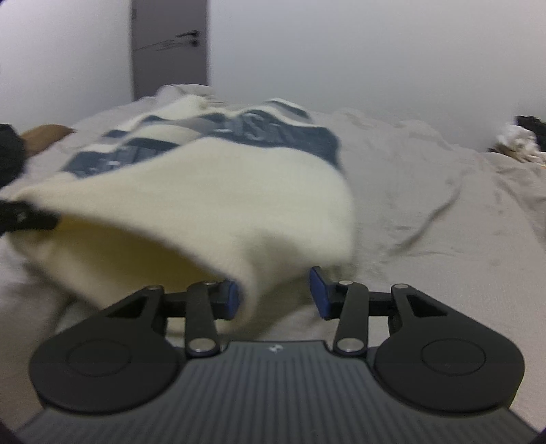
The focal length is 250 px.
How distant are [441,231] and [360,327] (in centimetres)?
27.1

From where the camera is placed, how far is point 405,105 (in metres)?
0.906

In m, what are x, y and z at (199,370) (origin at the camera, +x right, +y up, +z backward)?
(-0.017, -0.031, -0.044)

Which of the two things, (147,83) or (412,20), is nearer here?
(412,20)

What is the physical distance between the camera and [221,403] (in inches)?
1.41

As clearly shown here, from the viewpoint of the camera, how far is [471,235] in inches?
10.26

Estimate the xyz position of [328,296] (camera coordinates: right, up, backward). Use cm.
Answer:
(1.8, -2.9, -9.0)

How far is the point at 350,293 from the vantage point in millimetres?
83

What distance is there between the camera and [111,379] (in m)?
0.035

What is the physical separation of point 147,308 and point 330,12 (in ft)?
3.926

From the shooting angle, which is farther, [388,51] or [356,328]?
[388,51]

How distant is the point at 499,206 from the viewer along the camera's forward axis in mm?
321

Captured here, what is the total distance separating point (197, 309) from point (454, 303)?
0.226 m

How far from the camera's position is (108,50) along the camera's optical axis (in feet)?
3.988

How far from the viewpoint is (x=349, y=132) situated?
551 mm

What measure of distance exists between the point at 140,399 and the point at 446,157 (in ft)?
2.073

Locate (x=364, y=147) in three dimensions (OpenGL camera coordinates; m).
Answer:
(0.167, 0.141, -0.475)

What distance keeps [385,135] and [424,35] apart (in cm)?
63.7

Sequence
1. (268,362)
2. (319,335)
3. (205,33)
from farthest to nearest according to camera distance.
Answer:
(205,33)
(319,335)
(268,362)

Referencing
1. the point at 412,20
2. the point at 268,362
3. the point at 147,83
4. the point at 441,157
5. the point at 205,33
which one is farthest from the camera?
the point at 147,83

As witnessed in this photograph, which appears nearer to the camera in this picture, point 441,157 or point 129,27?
point 441,157

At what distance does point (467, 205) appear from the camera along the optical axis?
308 millimetres

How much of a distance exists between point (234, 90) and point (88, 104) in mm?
1135
